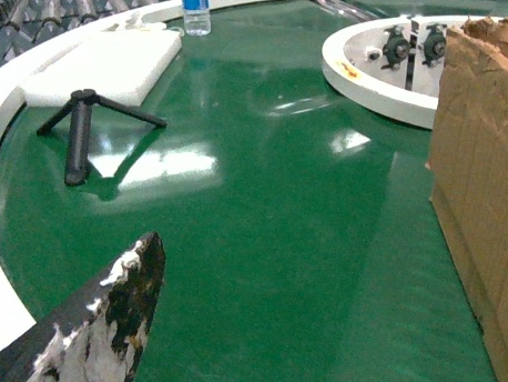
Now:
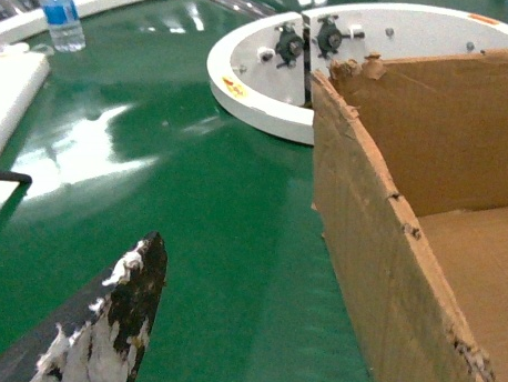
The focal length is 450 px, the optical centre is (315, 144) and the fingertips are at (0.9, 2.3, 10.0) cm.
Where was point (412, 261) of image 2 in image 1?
out of view
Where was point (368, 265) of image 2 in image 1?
[499, 188]
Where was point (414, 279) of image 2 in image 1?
out of view
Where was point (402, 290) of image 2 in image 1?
out of view
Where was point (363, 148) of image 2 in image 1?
out of view
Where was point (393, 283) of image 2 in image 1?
out of view
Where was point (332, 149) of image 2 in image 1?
[463, 93]
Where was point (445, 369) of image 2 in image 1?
out of view
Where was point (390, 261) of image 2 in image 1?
out of view
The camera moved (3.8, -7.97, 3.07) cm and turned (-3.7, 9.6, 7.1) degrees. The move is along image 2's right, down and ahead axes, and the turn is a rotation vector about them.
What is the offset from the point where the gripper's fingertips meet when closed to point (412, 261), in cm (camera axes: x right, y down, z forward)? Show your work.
Same point in image 1: out of view, so can't triangulate
Depth by eye ≈ 19.8 cm
Right of the camera = (x - centre x) * depth / focal length = (412 - 315) * 19.8 / 450 = 4.3 cm
Down from the camera = (y - centre y) * depth / focal length = (261 - 144) * 19.8 / 450 = 5.1 cm
Offset = (right, down, depth) - fingertips = (4.3, 5.1, 19.8) - (0.9, 2.3, 10.0) = (3.4, 2.8, 9.8) cm
Between the fingers? no
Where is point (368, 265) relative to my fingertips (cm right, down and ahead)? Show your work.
Same point in image 1: (499, 188)
Lens distortion: small
Corrected for the turn = (499, 188) rotated by (3.7, -9.6, -7.1) degrees = (418, 140)
Disparity in y = 140 - 265 = -125 px
Pixels from centre = 140 - 144 = -4 px
Depth = (focal length * move down - pixels from centre * move ahead) / disparity = (450 * (-7.97) - (-4) * 3.07) / (-125) = (-3586.5 - (-12.28)) / (-125) = -3574.22 / (-125) = 28.6 cm
Right of the camera = (x - centre x) * depth / focal length = (368 - 315) * 28.6 / 450 = 3.4 cm
Down from the camera = (y - centre y) * depth / focal length = (265 - 144) * 28.6 / 450 = 7.7 cm
Offset = (right, down, depth) - fingertips = (3.4, 7.7, 28.6) - (0.9, 2.3, 10.0) = (2.5, 5.4, 18.6) cm
Between the fingers? no
